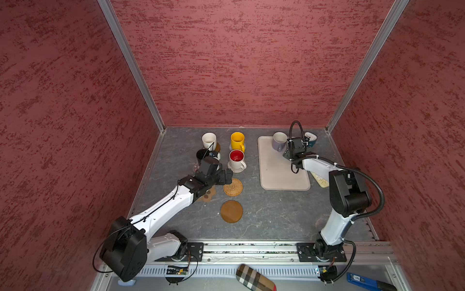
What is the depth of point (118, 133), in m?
0.83
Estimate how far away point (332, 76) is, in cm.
97.0
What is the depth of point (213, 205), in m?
0.90
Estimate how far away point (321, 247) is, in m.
0.67
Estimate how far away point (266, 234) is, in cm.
81.1
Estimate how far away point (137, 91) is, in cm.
99.0
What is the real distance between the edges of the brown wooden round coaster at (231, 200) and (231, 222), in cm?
10.7
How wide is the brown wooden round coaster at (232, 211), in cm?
11.3
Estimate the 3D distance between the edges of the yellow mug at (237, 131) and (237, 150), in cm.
11.6
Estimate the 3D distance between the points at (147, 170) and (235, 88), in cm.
73.2
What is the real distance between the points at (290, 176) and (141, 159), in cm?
87.3
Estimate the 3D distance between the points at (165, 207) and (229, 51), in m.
0.75
